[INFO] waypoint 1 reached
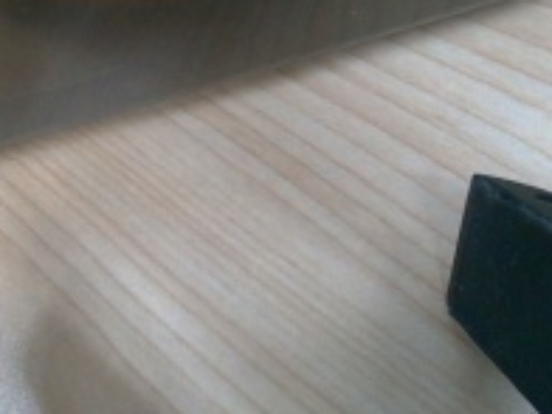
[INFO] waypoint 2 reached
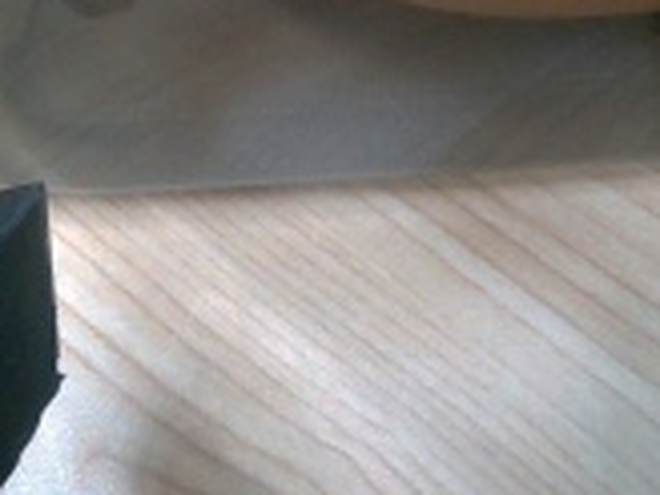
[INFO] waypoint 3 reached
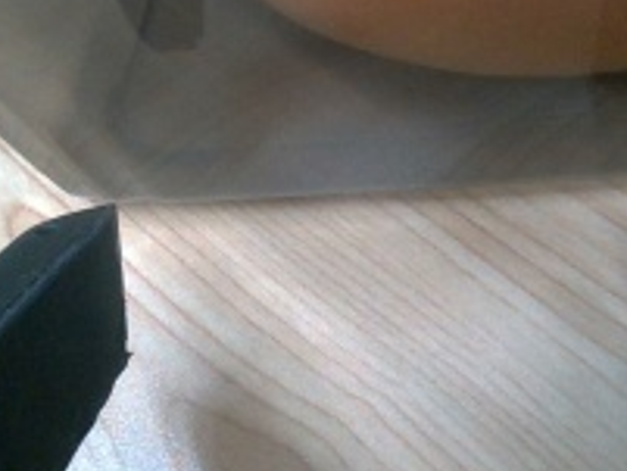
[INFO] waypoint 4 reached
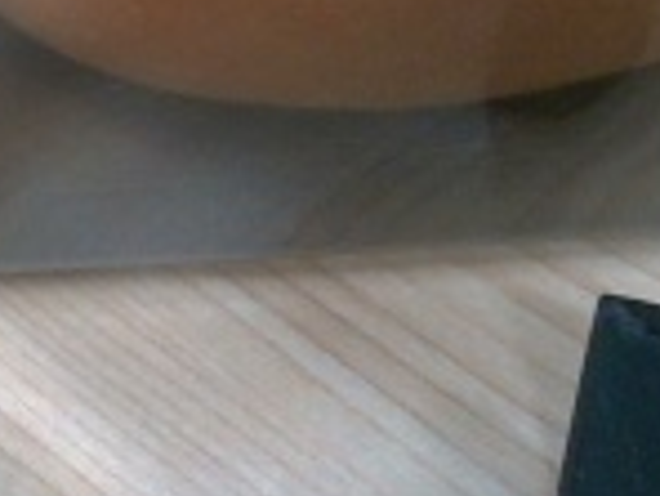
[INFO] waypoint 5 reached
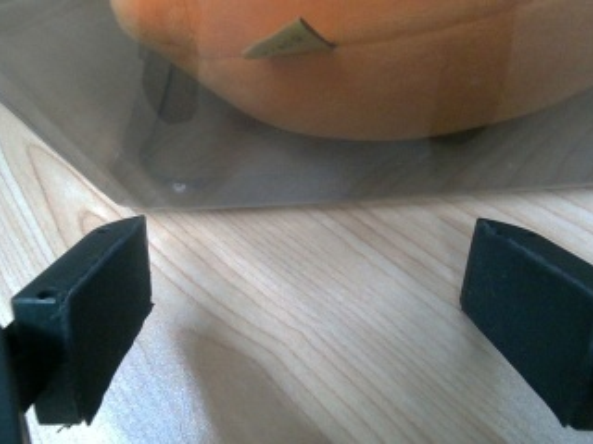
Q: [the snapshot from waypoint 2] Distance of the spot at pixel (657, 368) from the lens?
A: 4.2 inches
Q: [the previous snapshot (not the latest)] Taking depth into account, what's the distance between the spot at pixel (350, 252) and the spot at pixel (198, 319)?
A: 0.8 inches
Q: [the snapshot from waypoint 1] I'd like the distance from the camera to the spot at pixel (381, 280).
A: 4.4 inches
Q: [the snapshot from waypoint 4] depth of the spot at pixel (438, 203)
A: 4.8 inches
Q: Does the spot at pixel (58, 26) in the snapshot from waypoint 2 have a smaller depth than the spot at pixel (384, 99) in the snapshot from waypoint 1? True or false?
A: true
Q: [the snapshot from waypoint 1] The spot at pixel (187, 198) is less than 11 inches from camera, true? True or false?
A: true
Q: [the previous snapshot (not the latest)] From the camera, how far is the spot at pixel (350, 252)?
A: 5.0 inches
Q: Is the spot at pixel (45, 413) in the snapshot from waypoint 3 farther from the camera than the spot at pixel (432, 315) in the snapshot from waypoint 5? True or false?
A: false
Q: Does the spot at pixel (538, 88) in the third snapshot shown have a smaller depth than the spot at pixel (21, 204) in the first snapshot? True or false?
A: true
